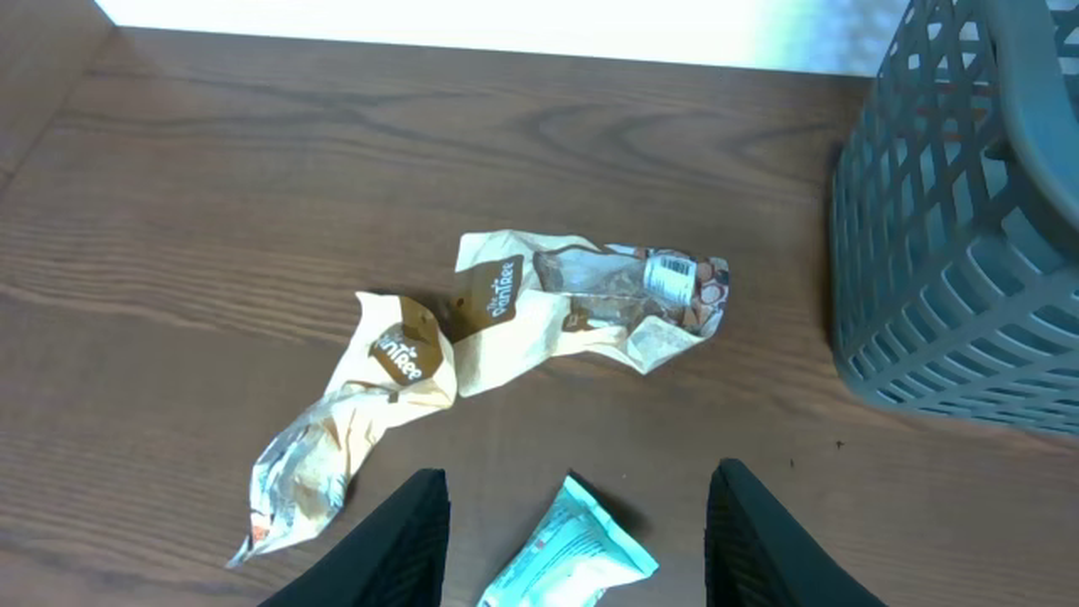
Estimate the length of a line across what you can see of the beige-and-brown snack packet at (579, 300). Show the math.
Physical size: about 22.1 cm
Edge pixels: (450, 317), (728, 282)
Size in pixels = sqrt((728 - 450)^2 + (317 - 282)^2) = 280 px
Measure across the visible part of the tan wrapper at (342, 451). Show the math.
Physical size: about 18.4 cm
Edge pixels: (286, 545), (428, 310)
Size in pixels = sqrt((428 - 286)^2 + (545 - 310)^2) = 275 px
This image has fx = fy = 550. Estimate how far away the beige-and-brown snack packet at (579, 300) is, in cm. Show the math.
Distance from the camera = focal length * physical size / size in pixels = 550 * 22.1 / 280 = 43.4 cm
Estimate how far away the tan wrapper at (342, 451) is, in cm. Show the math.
Distance from the camera = focal length * physical size / size in pixels = 550 * 18.4 / 275 = 36.8 cm
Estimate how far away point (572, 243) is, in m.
0.474
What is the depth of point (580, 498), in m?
0.381
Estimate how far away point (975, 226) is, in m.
0.216
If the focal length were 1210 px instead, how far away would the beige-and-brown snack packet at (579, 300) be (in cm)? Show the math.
Distance from the camera = focal length * physical size / size in pixels = 1210 * 22.1 / 280 = 95.5 cm
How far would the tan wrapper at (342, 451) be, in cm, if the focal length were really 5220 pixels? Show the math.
Distance from the camera = focal length * physical size / size in pixels = 5220 * 18.4 / 275 = 349.3 cm
